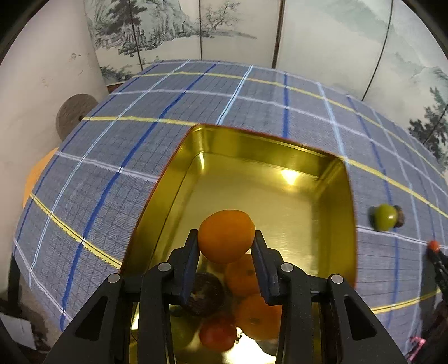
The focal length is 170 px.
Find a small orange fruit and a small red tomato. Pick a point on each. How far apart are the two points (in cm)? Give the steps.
Small orange fruit: pixel (226, 234), depth ≈ 9.8 cm
Small red tomato: pixel (218, 330), depth ≈ 9.7 cm
Gap across the image ≈ 8.0 cm
Depth gap = 9.8 − 9.7 = 0.1 cm
Straight-line distance = √(gap across the image² + depth gap²) = √(8.0² + 0.1²) = 8.0 cm
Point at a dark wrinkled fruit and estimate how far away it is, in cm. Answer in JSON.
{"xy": [207, 294], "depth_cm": 11.1}
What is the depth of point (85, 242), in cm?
14.9
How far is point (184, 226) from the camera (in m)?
0.166
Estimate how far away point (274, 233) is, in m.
0.164
